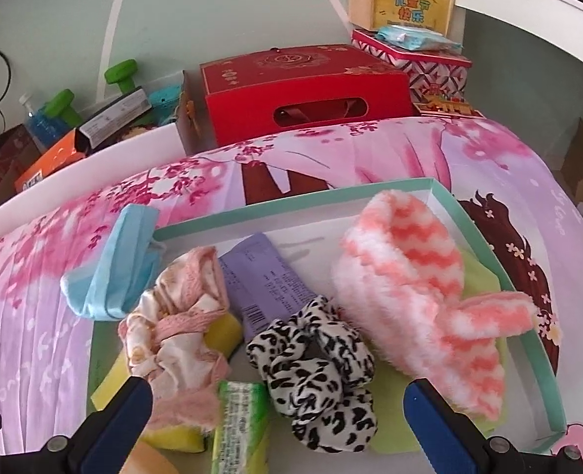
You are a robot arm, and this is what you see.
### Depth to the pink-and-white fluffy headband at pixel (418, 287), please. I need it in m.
It's 0.111 meters away.

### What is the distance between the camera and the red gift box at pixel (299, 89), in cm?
About 42.5 centimeters.

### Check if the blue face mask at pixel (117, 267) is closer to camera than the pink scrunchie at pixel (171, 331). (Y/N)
N

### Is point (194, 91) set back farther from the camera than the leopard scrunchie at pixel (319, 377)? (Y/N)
Y

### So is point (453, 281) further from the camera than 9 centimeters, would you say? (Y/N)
Y

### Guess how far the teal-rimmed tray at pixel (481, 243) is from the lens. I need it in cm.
Close to 20.4 centimeters.

